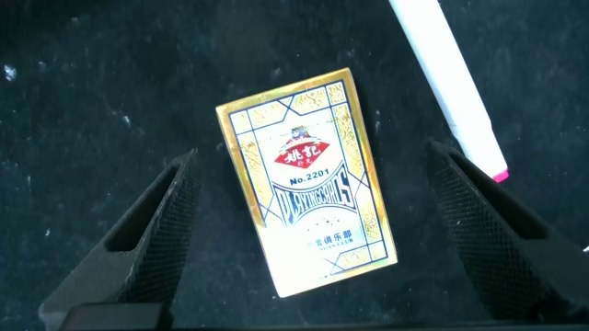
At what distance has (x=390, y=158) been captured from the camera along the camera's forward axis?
153 mm

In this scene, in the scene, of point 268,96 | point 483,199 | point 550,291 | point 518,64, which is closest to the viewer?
point 550,291

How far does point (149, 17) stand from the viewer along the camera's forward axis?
13.6 cm

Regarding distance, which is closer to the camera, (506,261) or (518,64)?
(506,261)

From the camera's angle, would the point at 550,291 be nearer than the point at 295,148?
Yes

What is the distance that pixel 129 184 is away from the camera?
0.484ft

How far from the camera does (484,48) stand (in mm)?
146

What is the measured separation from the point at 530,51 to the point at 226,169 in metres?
0.164

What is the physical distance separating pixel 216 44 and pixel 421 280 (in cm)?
16.5

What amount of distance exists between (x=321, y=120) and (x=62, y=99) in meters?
0.123

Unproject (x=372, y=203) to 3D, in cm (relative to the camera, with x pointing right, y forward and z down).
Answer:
(3.9, 13.8, 1.8)

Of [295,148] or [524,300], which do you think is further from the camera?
[295,148]

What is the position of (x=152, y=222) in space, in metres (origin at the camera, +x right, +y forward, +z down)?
(-0.036, 0.078, 0.015)

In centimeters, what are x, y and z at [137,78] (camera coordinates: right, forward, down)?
(-7.2, 14.0, -4.1)

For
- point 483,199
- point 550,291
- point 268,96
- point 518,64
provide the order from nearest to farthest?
point 550,291 < point 483,199 < point 268,96 < point 518,64

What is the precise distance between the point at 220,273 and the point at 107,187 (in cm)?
7.2

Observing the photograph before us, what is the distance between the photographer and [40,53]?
136 mm

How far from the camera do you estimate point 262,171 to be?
0.434 ft

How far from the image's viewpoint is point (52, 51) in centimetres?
13.6

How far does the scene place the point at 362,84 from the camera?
146 mm

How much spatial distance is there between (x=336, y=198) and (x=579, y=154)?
0.139m

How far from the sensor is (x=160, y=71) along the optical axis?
14.0 centimetres

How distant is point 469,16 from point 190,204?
155mm
